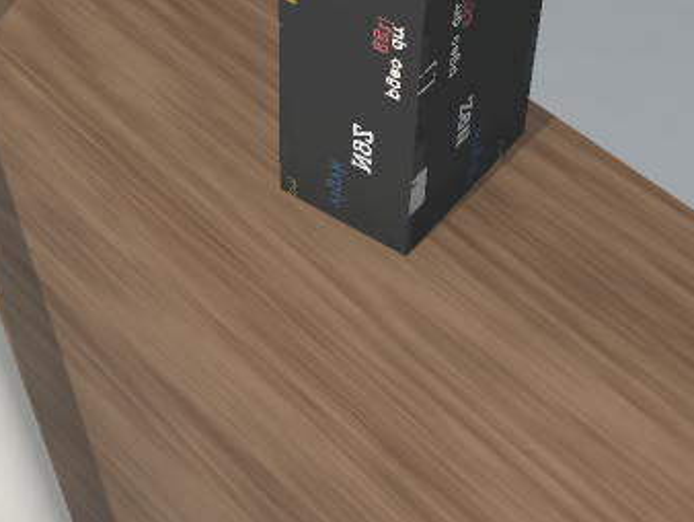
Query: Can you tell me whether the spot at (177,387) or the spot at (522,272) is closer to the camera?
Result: Going with the spot at (522,272).
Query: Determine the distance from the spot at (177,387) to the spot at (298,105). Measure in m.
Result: ~0.187 m
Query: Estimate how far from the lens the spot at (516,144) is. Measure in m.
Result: Somewhere near 0.687 m.
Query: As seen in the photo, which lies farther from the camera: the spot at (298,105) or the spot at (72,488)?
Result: The spot at (72,488).
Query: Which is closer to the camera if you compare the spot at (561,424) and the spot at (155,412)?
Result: The spot at (561,424) is closest.
